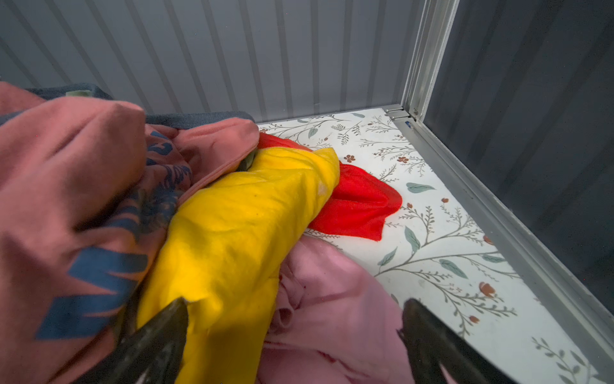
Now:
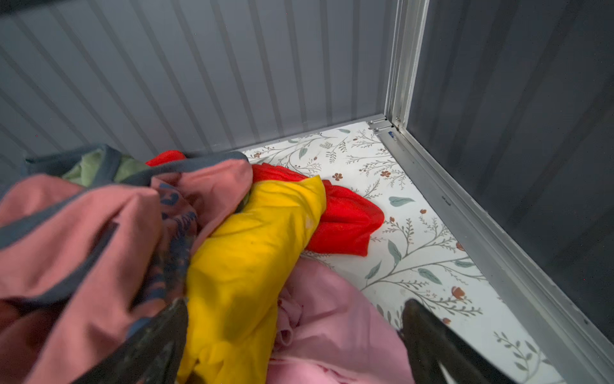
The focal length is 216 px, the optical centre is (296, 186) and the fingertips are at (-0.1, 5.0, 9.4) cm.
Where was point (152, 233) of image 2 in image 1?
[129, 154]
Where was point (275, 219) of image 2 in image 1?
[284, 177]
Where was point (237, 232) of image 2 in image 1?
[237, 185]
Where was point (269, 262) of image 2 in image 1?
[276, 217]
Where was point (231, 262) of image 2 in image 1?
[228, 213]
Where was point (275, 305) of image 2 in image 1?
[276, 275]
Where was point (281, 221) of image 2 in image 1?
[291, 179]
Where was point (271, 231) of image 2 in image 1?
[280, 186]
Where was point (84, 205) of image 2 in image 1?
[47, 113]
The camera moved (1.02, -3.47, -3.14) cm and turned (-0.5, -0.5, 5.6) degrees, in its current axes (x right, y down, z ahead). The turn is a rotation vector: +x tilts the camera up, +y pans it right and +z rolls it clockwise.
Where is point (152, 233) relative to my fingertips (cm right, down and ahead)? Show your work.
Same point in image 1: (129, 154)
Lens distortion: small
With the camera's turn undone = (129, 154) rotated by (0.5, 0.5, -5.6) degrees = (129, 169)
Disparity in y = 169 - 233 = -64 px
Pixels from centre = 169 - 186 = -17 px
Depth = (focal length · move down - pixels from centre · move ahead) / disparity = (216 · (-3.47) - (-17) · (-3.14)) / (-64) = (-749.52 - 53.38) / (-64) = -802.9 / (-64) = 12.5 cm
Right of the camera ≈ -8.3 cm
Down from the camera ≈ 2.5 cm
From the fingertips = (right, down, depth) - fingertips = (-8.3, 2.5, 12.5) - (-0.1, 5.0, 9.4) = (-8.2, -2.5, 3.1) cm
Between the fingers? no
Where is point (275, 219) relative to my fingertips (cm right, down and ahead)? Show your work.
Same point in image 1: (284, 177)
Lens distortion: small, but non-square pixels can throw off triangulation
Depth ≈ 19.4 cm
Right of the camera ≈ -1.9 cm
Down from the camera ≈ 2.7 cm
From the fingertips = (right, down, depth) - fingertips = (-1.9, 2.7, 19.4) - (-0.1, 5.0, 9.4) = (-1.8, -2.3, 10.0) cm
Between the fingers? no
